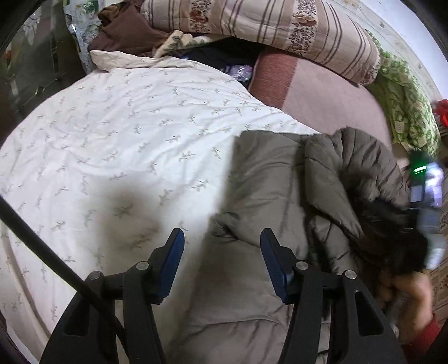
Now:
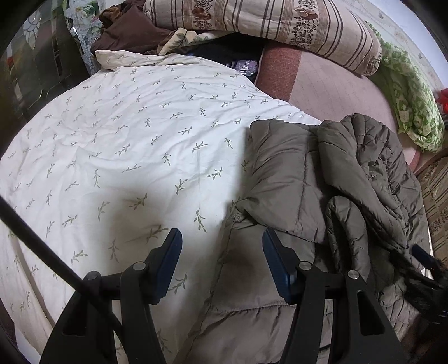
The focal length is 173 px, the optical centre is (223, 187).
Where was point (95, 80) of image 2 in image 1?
[89, 80]
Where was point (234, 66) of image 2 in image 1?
[228, 71]
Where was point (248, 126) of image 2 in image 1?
[237, 135]
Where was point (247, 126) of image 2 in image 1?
[236, 135]
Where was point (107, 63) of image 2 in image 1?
[102, 64]
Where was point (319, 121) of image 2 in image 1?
[312, 130]
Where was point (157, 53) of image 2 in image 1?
[152, 55]
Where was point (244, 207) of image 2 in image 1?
[225, 222]
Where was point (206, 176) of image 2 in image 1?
[191, 188]
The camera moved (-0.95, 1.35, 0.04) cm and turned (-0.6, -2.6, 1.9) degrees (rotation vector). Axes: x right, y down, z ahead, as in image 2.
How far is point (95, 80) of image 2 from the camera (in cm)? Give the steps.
Same point in image 1: (89, 80)
Lens distortion: too large to triangulate
Depth by eye ≈ 32.6 cm
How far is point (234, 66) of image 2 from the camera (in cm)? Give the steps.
Same point in image 1: (228, 71)
Lens distortion: too large to triangulate
Depth by eye ≈ 44.2 cm
